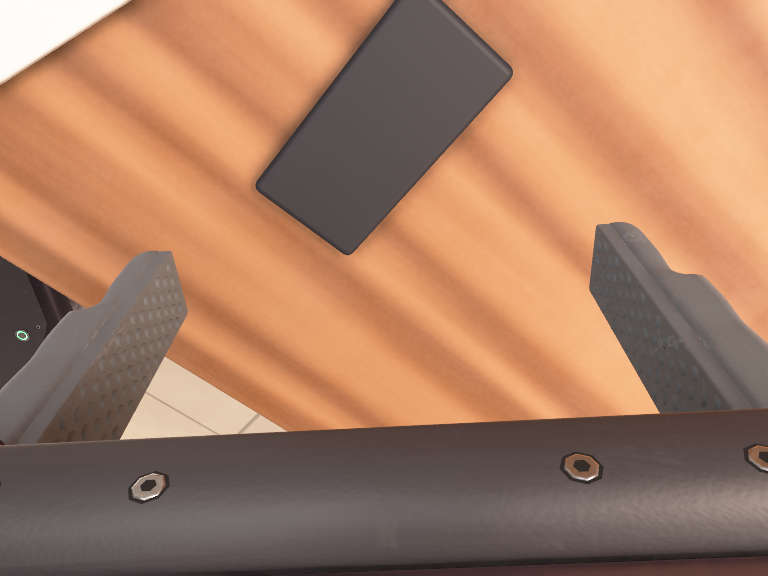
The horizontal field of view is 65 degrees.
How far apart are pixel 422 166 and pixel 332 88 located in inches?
2.13

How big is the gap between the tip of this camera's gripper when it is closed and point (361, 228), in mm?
140

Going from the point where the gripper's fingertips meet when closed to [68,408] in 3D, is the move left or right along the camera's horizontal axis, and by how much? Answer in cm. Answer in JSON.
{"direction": "left", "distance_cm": 5.7}

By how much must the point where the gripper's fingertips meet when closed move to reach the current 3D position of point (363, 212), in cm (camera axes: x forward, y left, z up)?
(13.4, 1.0, 3.2)

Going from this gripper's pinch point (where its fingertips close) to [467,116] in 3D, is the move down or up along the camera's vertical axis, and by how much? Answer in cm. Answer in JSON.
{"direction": "up", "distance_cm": 7.3}

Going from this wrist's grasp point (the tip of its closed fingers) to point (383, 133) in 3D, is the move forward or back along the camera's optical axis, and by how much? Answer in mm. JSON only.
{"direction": "forward", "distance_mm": 114}

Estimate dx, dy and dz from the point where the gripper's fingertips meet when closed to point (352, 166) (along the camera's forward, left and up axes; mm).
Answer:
(122, 15, 52)

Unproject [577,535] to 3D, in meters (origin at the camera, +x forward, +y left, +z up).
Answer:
(0.062, -0.020, -0.025)

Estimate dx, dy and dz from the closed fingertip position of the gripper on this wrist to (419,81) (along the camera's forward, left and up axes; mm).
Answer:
(102, -16, 86)

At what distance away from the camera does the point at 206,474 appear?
7.3 centimetres

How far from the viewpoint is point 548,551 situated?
61 millimetres

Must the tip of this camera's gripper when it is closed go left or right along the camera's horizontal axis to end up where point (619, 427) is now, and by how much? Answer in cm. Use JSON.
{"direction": "right", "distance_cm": 2.9}

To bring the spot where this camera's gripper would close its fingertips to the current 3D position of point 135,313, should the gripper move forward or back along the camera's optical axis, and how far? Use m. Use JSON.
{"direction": "back", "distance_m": 0.027}

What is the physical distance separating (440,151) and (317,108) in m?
0.060

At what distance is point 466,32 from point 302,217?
113 mm

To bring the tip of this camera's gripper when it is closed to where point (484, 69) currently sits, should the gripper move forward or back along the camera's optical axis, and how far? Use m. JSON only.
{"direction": "forward", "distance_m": 0.100}

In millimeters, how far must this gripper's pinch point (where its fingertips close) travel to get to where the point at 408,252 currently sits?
154

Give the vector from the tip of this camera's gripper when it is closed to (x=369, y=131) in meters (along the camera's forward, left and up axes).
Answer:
(0.114, 0.006, 0.067)

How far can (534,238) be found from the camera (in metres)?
0.312

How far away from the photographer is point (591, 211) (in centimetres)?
30.5
